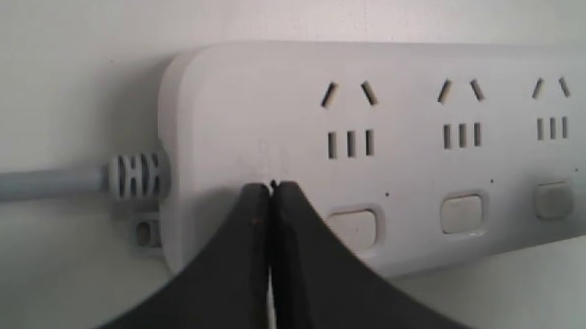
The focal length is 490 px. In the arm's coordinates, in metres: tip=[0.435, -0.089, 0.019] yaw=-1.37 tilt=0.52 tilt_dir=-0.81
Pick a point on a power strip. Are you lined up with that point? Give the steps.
Power strip: pixel (438, 155)
Going straight down, the gripper lands at: (216, 199)
Gap right in the image ≈ 0.063 m
Gap up in the image ≈ 0.014 m
Image right, in the arm's axes = (cos(yaw), sin(yaw)) = (cos(-1.37), sin(-1.37)) = (0.199, -0.980)
Image up, in the arm's axes = (-sin(yaw), cos(yaw)) = (0.980, 0.199)
Move = gap right * image right + gap up * image up = 0.063 * (0.199, -0.980) + 0.014 * (0.980, 0.199) = (0.026, -0.059) m
New position = tip + move = (0.435, -0.089) + (0.026, -0.059) = (0.461, -0.148) m
Distance to move = sqrt(0.026^2 + (-0.059)^2) = 0.064 m
Lined up (within 0.02 m)? 0.064 >= 0.02, so no
